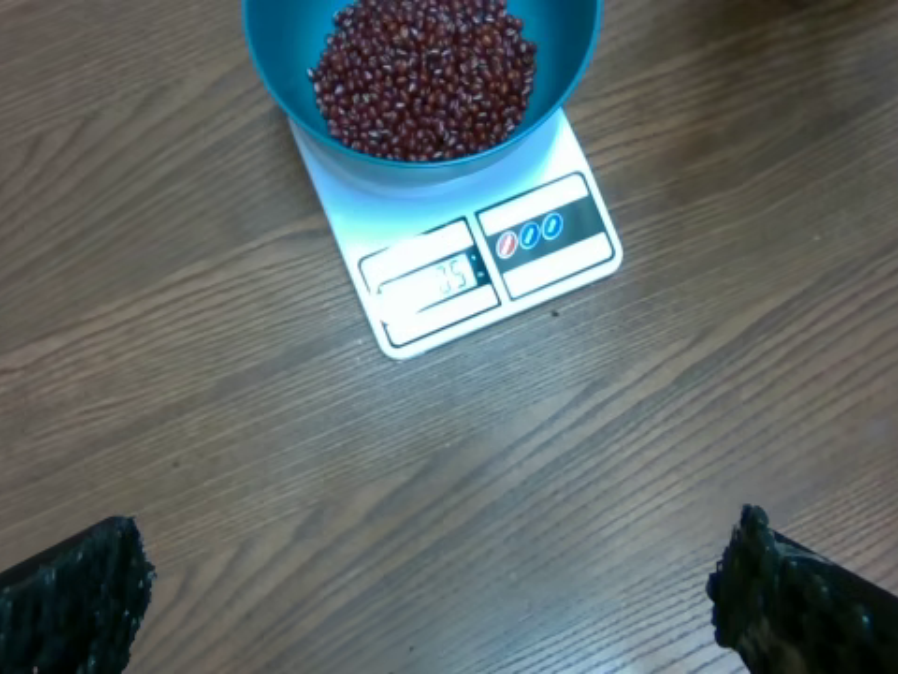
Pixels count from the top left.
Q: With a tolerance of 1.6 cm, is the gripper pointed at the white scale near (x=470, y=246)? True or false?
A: false
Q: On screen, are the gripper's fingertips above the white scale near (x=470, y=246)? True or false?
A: false
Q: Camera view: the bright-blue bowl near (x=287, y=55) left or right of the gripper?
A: left
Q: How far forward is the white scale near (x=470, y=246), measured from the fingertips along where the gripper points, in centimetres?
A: about 26.9 cm
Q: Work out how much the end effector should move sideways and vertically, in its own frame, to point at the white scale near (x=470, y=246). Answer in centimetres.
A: right 1.5 cm / down 3.5 cm
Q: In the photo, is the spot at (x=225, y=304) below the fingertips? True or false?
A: false
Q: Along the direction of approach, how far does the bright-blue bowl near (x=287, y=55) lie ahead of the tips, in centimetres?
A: about 27.6 cm
